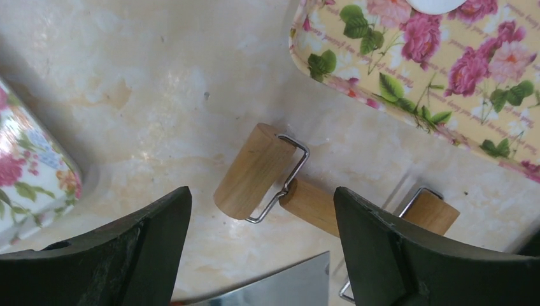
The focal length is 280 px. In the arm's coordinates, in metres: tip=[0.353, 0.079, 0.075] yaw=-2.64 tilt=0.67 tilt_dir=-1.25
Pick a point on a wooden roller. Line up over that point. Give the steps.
Wooden roller: pixel (263, 159)
Where the gripper would land: (257, 177)
Offset right in the image ≈ 0.004 m
Offset up in the image ≈ 0.011 m
Image right, in the arm's axes = (cos(yaw), sin(yaw)) = (cos(-2.64), sin(-2.64)) = (-0.877, -0.481)
Image up, in the arm's axes = (-sin(yaw), cos(yaw)) = (0.481, -0.877)
Move = offset right × image right + offset up × image up = 0.004 × (-0.877, -0.481) + 0.011 × (0.481, -0.877) = (0.002, -0.012) m
New position = tip + move = (0.353, 0.079) + (0.002, -0.012) = (0.355, 0.067) m
Length of the move = √(0.002² + (-0.012)²) = 0.012 m
Lined up to begin with (within 0.02 m)? 0.012 < 0.02, so yes
